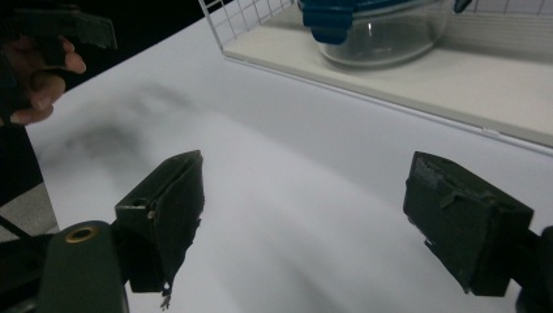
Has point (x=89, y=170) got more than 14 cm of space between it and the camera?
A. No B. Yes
B. Yes
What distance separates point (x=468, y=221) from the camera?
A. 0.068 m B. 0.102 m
A. 0.068 m
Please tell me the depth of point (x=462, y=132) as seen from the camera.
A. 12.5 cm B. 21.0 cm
B. 21.0 cm
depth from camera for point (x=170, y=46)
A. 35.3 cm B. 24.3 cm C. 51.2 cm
C. 51.2 cm
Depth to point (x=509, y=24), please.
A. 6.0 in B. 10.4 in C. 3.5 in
B. 10.4 in
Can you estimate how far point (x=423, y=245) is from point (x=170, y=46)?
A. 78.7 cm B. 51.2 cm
B. 51.2 cm
